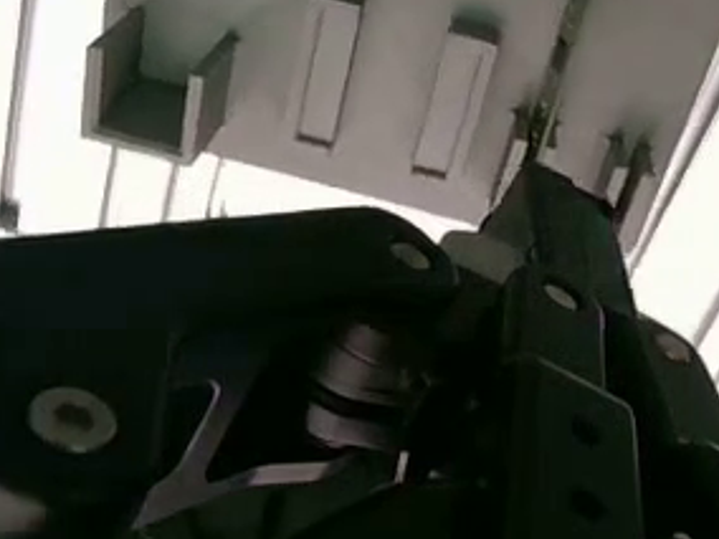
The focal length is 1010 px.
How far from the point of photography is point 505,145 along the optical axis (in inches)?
14.12

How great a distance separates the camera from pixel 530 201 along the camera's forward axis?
16.0cm

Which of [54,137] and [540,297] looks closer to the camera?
[540,297]

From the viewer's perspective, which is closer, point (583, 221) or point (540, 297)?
point (540, 297)

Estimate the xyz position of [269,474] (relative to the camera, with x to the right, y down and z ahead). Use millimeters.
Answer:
(-10, 23, 113)

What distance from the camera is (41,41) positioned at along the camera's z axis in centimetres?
38.0

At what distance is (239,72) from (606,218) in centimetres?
22.5

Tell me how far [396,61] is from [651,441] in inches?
10.11

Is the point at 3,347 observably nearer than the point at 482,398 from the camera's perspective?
Yes

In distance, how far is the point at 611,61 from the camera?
339 mm

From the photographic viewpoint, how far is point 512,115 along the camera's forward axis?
0.35 meters

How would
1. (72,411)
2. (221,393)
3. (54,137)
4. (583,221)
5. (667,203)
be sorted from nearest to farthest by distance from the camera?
(72,411) < (221,393) < (583,221) < (667,203) < (54,137)

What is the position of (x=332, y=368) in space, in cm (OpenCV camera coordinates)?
(-0.3, 1.1, 11.2)

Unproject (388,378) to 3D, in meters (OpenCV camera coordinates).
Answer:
(0.003, 0.012, 0.114)

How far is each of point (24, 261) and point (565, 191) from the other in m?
0.10

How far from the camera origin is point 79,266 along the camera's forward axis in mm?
93

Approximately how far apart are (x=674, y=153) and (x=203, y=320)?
0.30 metres

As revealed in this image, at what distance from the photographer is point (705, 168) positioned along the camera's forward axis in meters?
0.36

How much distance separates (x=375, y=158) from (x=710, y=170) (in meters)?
0.12

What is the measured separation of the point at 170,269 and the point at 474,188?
11.01 inches

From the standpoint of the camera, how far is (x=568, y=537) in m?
0.08

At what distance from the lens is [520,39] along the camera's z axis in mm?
340

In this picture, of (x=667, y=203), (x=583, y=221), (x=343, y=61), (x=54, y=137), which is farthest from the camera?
(x=54, y=137)
